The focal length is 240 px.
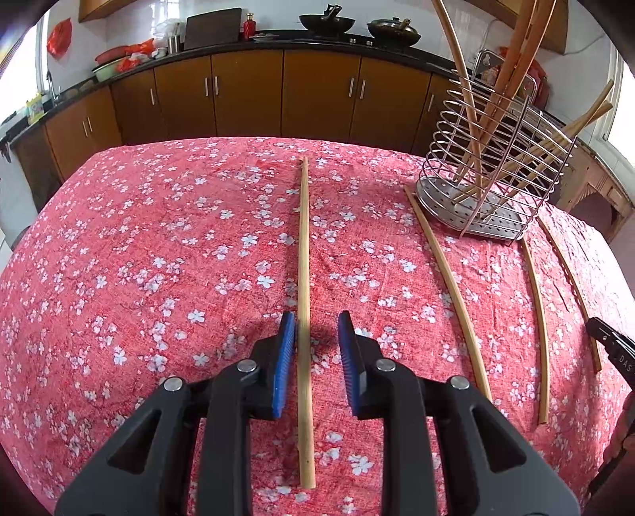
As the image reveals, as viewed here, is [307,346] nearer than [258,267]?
Yes

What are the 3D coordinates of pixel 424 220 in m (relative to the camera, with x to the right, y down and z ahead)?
(0.091, -0.032, 0.192)

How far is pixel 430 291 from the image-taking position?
0.499ft

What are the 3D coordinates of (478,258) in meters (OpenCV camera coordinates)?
(0.138, 0.001, 0.178)

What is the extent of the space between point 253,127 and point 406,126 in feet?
2.779

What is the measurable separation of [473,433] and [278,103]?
1359 millimetres

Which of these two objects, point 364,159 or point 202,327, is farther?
point 364,159

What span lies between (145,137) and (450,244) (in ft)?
5.690

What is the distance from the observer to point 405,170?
9.98 inches

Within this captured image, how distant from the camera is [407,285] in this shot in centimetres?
15.4

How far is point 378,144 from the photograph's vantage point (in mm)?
1259

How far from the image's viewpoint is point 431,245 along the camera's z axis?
177 millimetres

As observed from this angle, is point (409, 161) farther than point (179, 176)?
Yes

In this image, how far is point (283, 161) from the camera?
0.239 meters

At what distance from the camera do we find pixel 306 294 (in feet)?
0.460

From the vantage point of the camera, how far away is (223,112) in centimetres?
109.8

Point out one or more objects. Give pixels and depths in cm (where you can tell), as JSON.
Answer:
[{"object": "long wooden chopstick", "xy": [304, 246], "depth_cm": 16.3}, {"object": "wire utensil rack", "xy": [437, 195]}]

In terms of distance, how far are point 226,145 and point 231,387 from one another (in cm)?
27.5
